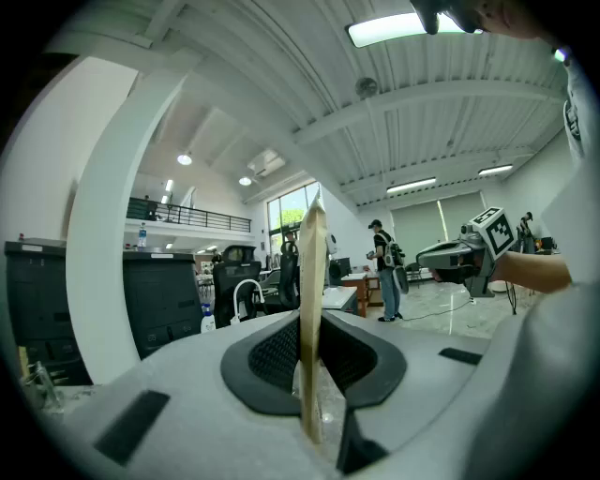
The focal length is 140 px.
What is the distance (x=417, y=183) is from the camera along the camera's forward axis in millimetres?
2660

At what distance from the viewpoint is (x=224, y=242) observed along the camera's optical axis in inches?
253.85

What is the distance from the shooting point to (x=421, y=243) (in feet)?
12.946

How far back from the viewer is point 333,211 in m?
5.271

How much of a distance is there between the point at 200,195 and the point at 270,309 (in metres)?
6.361

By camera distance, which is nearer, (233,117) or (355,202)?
(233,117)

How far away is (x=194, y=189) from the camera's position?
16.971ft

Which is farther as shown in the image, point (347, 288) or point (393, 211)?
point (393, 211)

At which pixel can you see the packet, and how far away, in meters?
(311, 290), 0.084 meters

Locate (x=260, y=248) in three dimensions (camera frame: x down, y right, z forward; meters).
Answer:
(0.427, -2.192, 6.942)

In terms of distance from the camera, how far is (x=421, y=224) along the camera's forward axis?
397.3 centimetres

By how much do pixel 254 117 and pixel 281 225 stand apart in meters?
5.459

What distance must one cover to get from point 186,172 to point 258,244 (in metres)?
4.645

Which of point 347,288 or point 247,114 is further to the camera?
point 347,288

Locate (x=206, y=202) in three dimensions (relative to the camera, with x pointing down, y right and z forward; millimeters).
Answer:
(-1757, -4429, 5631)

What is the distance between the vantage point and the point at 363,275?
8.784ft

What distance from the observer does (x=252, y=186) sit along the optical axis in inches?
274.16

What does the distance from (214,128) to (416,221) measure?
754.8cm
